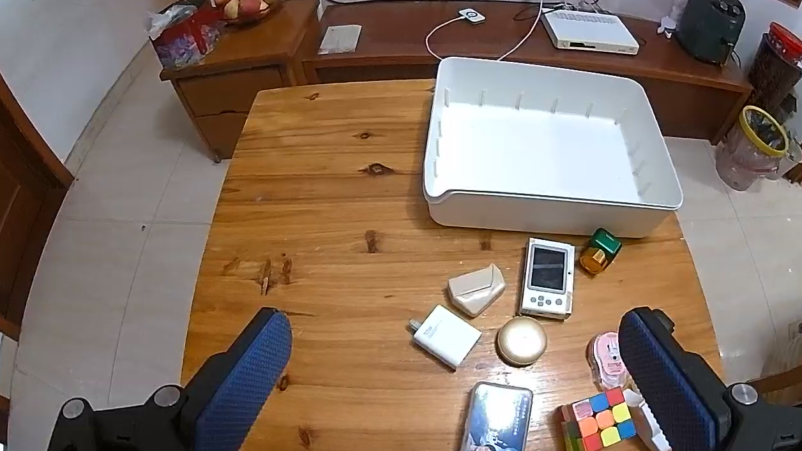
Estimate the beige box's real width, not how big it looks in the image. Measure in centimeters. 4.3 cm.
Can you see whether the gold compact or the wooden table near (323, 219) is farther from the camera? The wooden table.
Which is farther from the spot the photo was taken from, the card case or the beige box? The beige box.
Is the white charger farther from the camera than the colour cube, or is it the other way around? The white charger.
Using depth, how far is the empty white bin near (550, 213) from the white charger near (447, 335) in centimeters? 17.0 cm.
